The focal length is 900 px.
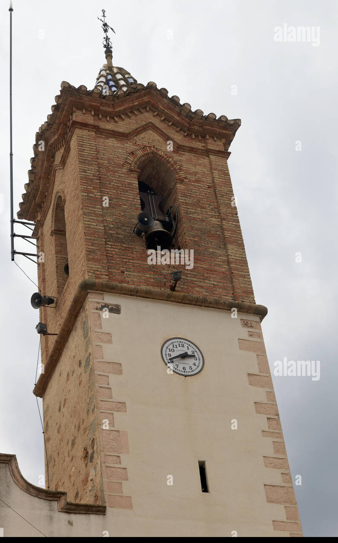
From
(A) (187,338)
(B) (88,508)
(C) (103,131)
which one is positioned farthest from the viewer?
(C) (103,131)

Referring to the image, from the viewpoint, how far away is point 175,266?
1784 centimetres

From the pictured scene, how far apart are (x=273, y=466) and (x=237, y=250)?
4990mm

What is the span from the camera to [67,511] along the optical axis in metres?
13.5

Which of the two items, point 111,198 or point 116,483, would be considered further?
point 111,198

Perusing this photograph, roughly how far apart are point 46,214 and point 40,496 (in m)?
9.16

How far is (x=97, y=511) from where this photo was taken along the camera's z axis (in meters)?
13.7

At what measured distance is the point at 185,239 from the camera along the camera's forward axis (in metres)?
18.4

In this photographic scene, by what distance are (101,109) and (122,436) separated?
817 cm

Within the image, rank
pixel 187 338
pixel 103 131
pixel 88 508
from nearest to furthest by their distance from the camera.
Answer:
1. pixel 88 508
2. pixel 187 338
3. pixel 103 131

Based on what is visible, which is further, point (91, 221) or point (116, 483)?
point (91, 221)

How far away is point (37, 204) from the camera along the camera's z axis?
21626 mm

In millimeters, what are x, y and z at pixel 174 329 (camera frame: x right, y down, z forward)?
(111, 1074, 16633)

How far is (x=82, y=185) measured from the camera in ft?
60.1

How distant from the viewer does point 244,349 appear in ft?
55.5

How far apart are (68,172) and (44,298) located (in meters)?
2.80

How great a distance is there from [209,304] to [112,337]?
2.27 meters

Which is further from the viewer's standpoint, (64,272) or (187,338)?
(64,272)

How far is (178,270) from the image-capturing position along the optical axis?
17.7 m

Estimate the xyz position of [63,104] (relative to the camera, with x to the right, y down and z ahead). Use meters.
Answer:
(-2.30, -3.63, 19.70)

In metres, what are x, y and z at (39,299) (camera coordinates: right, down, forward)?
(-2.68, 0.58, 18.69)
